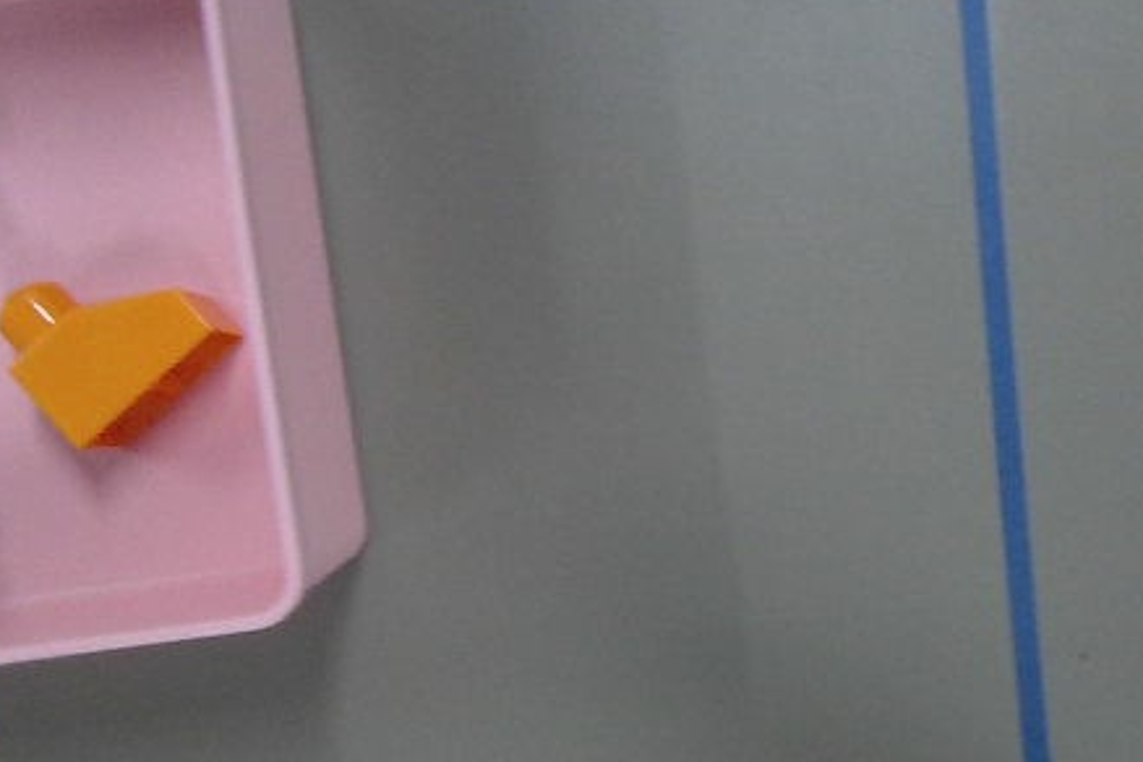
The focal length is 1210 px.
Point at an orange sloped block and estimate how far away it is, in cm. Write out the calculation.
Location: (105, 369)
Edge pixels: (36, 400), (161, 289)
Apparent size = √((161 − 36)² + (400 − 289)²) = 167 px
True size ≈ 5.7 cm
Distance from the camera = focal length × true size ÷ apparent size = 1210 × 5.7 ÷ 167 = 41.3 cm
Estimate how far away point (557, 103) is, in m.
0.450
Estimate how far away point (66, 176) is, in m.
0.447
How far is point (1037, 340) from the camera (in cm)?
45.0
